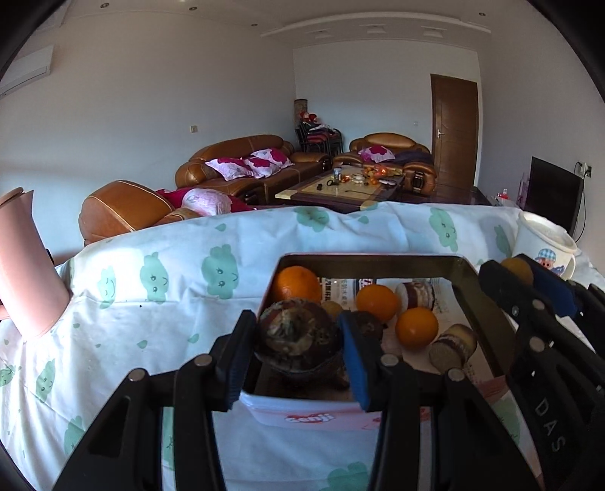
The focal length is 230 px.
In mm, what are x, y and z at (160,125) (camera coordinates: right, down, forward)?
(-1457, -1437, 1884)

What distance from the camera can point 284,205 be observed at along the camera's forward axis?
5.484 ft

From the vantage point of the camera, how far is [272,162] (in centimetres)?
269.7

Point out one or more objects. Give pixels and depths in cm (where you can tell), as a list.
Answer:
- cartoon pig [546, 258]
- pink jug [27, 264]
- dark brown mottled fruit [298, 332]: 9.6 cm
- pink rectangular tin [313, 413]: 10.4 cm

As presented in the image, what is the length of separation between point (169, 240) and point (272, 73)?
13.975 ft

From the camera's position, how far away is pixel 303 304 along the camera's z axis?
106 mm

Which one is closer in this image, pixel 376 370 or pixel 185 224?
pixel 376 370

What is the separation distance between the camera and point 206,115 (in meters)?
2.35

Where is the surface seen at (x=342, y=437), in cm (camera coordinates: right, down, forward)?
(3.1, 11.8, 11.6)

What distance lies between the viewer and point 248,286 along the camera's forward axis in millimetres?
254

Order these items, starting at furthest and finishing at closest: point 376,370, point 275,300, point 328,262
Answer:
point 328,262 > point 275,300 > point 376,370

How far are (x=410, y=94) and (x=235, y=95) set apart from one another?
2.92m

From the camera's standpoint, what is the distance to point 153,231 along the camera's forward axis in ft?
0.90

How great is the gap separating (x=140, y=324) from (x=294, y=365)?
0.702 ft

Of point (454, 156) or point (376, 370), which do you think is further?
point (454, 156)

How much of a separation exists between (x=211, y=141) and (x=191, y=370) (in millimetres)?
3100

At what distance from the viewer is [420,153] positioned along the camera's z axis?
9.451 feet

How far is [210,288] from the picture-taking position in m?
0.25
